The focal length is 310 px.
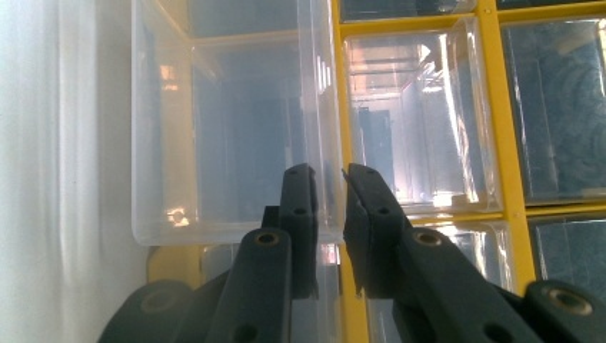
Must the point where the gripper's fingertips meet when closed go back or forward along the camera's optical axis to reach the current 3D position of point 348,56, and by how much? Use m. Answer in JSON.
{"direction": "forward", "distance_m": 0.080}

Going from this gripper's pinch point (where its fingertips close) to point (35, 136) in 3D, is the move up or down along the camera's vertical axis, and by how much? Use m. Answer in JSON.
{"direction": "up", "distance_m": 0.019}

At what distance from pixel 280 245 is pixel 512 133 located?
17.1cm

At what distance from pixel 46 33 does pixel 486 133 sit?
208 millimetres

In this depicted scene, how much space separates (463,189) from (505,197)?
2.2 centimetres

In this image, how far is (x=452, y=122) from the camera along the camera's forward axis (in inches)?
7.57

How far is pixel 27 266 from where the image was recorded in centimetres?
8.4

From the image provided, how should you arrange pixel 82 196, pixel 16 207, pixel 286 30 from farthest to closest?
pixel 286 30 > pixel 82 196 > pixel 16 207

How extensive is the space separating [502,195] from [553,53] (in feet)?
0.32

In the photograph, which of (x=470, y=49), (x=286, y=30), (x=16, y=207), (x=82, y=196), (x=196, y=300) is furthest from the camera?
(x=470, y=49)

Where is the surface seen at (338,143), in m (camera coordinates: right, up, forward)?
(0.011, 0.008, 0.091)

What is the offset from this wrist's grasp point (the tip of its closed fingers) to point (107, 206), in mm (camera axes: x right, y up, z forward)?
(-88, -6, 13)

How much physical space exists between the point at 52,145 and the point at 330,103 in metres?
0.09

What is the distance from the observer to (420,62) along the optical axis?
0.20 meters

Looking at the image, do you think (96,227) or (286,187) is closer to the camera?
(286,187)

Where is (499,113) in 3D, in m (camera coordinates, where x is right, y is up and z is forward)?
(0.115, 0.034, 0.178)

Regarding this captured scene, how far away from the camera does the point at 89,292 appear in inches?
4.20

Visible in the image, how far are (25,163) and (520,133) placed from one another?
23.5 cm

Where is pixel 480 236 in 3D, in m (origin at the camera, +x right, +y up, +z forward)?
(0.105, -0.038, 0.181)

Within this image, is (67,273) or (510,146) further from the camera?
(510,146)

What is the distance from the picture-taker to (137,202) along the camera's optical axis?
0.11m

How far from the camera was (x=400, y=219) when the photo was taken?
0.07 m

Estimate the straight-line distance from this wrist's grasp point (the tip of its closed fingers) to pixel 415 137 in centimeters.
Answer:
10.7

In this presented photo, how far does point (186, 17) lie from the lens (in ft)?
0.51

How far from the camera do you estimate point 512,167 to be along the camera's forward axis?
17.6cm

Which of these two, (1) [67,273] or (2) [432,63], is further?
(2) [432,63]

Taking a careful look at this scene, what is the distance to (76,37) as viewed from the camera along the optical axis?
0.369 ft
